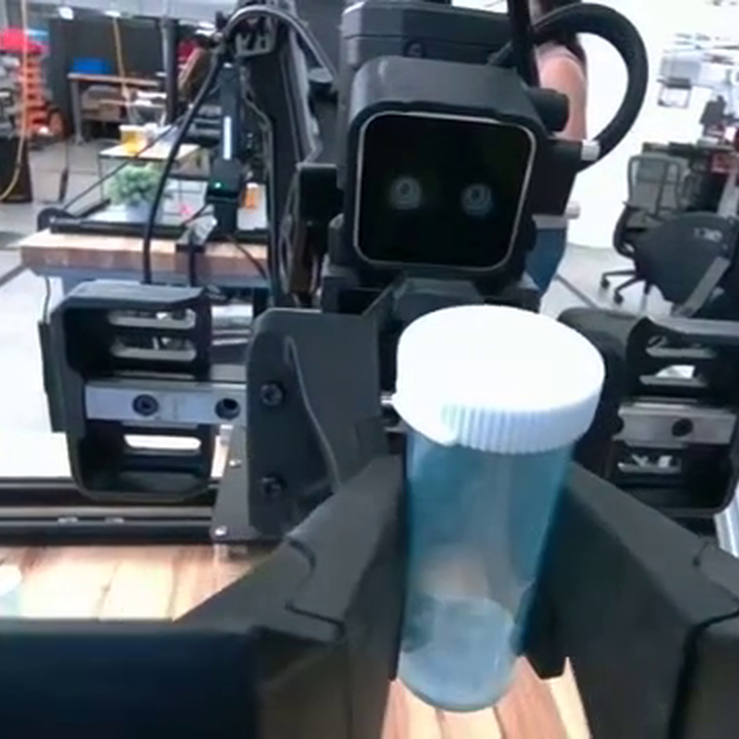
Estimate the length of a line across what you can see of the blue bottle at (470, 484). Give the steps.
Physical span ≈ 6.3 cm
Opposite edges: (418, 694), (514, 309)
Span in the image = √((514 - 418)² + (694 - 309)²) = 397 px
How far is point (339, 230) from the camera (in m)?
0.177
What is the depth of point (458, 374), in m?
0.084
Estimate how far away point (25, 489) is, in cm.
55.8
